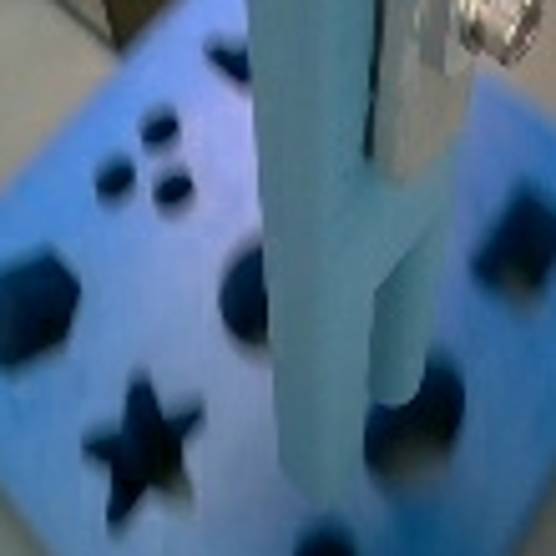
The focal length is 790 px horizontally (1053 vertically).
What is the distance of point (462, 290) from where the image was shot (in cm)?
30.2

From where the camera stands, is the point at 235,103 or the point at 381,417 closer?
the point at 381,417

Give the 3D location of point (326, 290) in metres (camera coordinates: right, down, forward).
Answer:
(0.010, 0.002, 0.156)

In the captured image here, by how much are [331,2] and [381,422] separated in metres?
0.213

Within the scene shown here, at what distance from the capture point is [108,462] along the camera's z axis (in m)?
0.303

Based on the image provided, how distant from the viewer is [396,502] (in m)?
0.272

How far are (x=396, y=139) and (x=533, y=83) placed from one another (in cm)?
30.3

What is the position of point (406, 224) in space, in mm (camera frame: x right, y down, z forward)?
(28, -9, 170)

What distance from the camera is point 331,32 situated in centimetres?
11.4

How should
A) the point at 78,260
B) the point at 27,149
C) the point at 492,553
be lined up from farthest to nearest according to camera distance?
1. the point at 27,149
2. the point at 78,260
3. the point at 492,553

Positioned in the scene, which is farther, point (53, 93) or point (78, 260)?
point (53, 93)

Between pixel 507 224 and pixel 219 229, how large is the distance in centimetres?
12.0

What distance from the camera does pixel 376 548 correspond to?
26.6 centimetres

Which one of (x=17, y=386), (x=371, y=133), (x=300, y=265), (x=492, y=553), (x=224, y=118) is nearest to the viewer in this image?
(x=371, y=133)

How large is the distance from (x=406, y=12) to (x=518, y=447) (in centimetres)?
19.0

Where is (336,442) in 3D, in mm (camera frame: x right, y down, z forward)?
(15, 32, 205)

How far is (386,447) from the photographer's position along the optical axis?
32.3cm

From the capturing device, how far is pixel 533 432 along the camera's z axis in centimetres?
27.6

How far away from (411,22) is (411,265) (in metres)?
0.089

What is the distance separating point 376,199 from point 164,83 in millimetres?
224

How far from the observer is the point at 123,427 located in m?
0.297

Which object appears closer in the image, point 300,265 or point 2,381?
point 300,265

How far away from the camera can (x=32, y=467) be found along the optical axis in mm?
290
